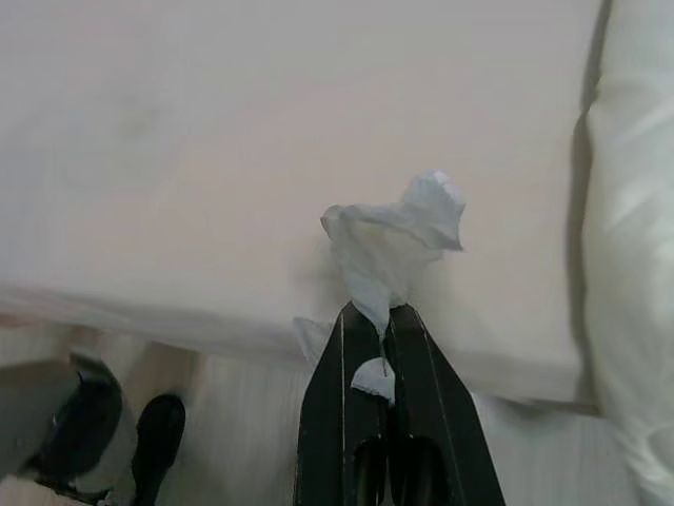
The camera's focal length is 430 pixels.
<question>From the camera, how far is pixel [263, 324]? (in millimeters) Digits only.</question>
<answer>207</answer>
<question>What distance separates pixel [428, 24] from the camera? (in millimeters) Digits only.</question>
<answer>225</answer>
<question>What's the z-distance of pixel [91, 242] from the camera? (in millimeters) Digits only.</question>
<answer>225</answer>
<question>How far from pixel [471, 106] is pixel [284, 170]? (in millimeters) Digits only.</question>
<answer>99</answer>
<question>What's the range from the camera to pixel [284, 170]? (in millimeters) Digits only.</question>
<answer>218</answer>
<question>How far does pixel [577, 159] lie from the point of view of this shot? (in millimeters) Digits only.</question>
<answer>199</answer>
